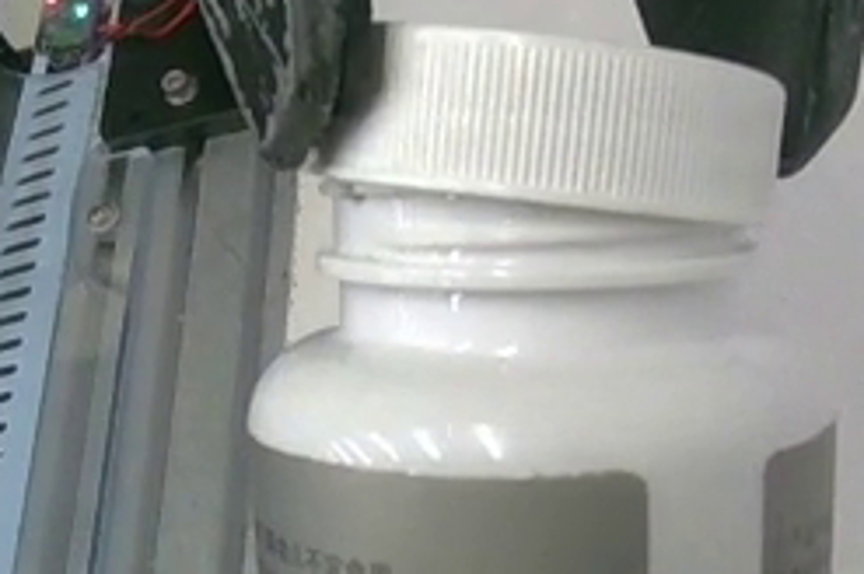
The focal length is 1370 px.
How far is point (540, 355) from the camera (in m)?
0.099
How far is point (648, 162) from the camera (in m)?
0.097
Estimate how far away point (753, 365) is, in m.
0.105
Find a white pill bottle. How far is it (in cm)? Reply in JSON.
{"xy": [543, 481], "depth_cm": 9.6}
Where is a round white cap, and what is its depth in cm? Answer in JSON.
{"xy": [487, 113], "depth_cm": 9.6}
